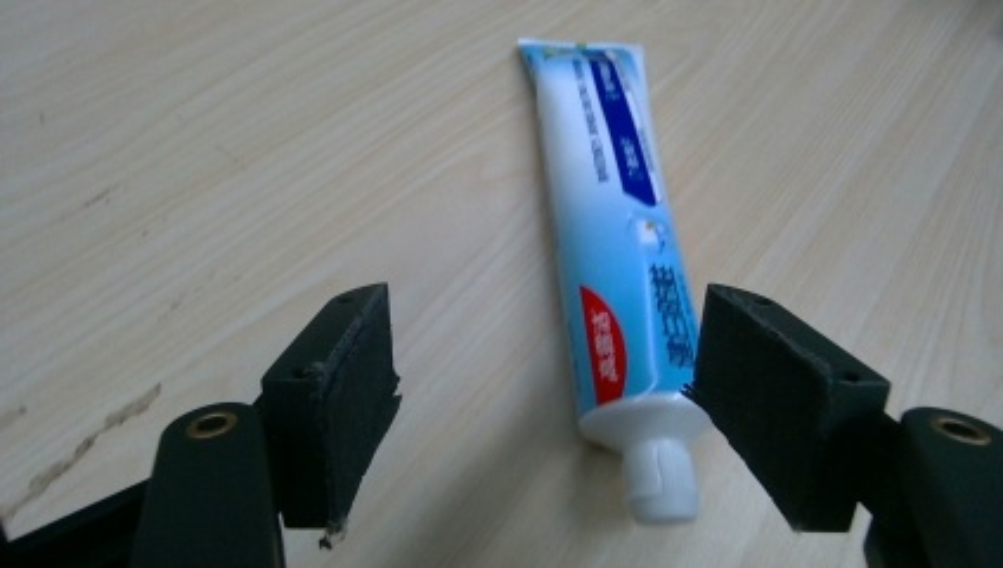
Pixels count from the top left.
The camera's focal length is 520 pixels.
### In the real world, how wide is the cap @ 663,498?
0.016 metres

